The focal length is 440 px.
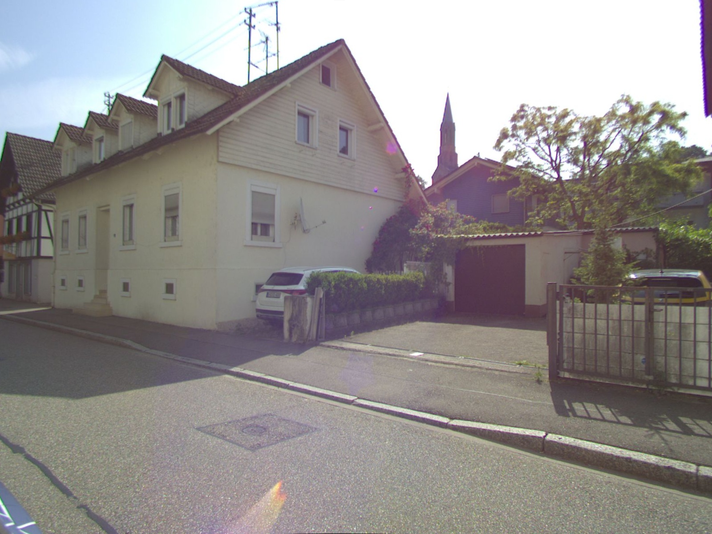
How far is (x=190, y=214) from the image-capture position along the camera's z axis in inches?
485

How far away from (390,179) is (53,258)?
15.6 m

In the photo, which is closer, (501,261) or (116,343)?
(116,343)

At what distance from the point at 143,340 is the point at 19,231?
2118 cm

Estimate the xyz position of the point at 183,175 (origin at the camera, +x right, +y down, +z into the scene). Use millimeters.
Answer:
(-4945, -2559, 12575)

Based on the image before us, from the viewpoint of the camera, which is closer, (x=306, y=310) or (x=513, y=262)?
(x=306, y=310)

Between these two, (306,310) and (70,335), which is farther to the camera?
(70,335)

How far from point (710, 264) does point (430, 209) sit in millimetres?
10844

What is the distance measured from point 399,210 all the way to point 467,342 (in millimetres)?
9663

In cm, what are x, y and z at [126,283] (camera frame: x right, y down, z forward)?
(-780, 54, 1484)

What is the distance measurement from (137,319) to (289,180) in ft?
21.9

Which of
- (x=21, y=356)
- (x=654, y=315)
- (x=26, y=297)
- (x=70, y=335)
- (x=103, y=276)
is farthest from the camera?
(x=26, y=297)

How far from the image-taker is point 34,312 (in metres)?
19.2

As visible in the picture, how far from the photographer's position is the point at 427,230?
15315 millimetres

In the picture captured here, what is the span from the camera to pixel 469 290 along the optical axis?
14.6 metres

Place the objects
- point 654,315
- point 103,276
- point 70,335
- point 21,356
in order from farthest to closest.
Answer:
point 103,276 → point 70,335 → point 21,356 → point 654,315

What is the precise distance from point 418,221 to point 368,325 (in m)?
6.86

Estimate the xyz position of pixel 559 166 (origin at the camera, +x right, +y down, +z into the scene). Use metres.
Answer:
(10.14, -4.87, 22.41)

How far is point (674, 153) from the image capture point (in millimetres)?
20855

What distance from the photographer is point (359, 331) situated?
10733 millimetres

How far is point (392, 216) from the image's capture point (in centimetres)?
1742

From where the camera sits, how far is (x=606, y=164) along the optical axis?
2224cm

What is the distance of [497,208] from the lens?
29.2 m
